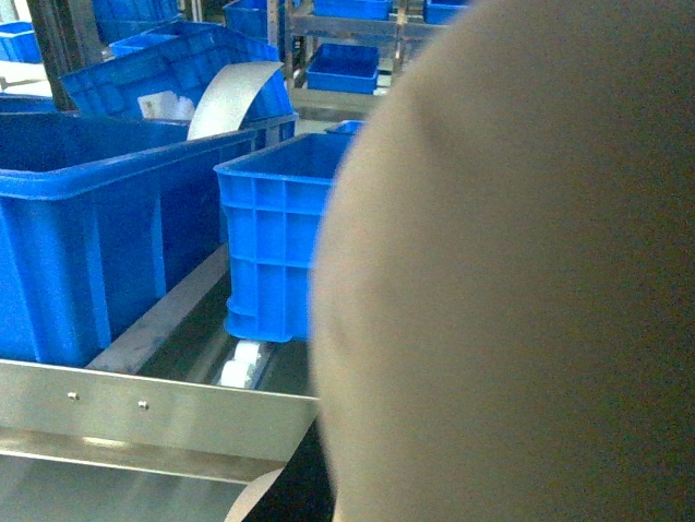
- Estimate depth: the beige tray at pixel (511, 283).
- It's about 0.049 meters away.
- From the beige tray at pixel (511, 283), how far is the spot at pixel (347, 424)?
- Somewhere around 0.032 meters.
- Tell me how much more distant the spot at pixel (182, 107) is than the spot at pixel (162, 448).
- by 0.405 meters
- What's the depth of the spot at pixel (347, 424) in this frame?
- 0.065 meters.
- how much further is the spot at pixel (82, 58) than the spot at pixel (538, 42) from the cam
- Looks like 0.882 meters.
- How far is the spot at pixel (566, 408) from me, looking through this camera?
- The camera is 0.046 meters from the spot at pixel (566, 408).
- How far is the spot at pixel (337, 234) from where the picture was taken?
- 0.070 meters or so.
